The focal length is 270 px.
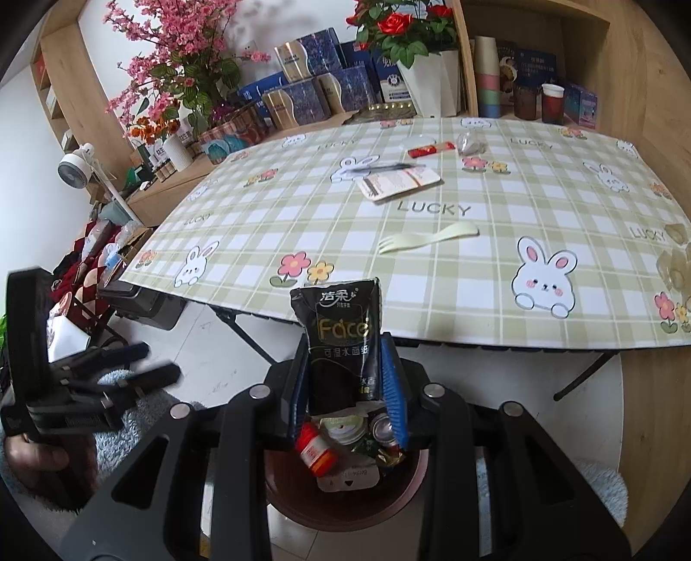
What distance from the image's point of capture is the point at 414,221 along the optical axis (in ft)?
1.009

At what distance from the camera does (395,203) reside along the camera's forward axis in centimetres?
34.0

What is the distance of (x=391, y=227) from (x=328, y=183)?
17.0 cm

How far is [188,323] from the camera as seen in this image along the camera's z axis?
102.8 cm

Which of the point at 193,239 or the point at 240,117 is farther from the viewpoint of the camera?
the point at 240,117

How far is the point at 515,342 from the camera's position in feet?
0.600

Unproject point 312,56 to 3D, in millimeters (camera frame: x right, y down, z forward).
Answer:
(-112, -728, 652)

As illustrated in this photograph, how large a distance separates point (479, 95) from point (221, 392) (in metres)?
1.181

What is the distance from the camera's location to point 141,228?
997 millimetres

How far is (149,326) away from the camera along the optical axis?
1.106m

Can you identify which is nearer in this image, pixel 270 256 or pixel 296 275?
pixel 296 275

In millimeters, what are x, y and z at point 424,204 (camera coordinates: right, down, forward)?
(101, -92, 322)

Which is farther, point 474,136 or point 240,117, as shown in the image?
point 240,117

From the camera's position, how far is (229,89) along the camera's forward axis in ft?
3.021

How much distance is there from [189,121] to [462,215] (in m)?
1.308

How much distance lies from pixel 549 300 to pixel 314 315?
218mm

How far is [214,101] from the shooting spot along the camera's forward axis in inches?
35.09

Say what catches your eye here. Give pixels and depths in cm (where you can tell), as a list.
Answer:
- pale plastic fork [426,240]: 28.1 cm
- clear crumpled wrapper [471,145]
- flat paper packet [400,181]: 34.6 cm
- bin [346,505]
- black tissue packet [341,341]: 11.4 cm
- checked tablecloth table [432,276]: 25.0 cm
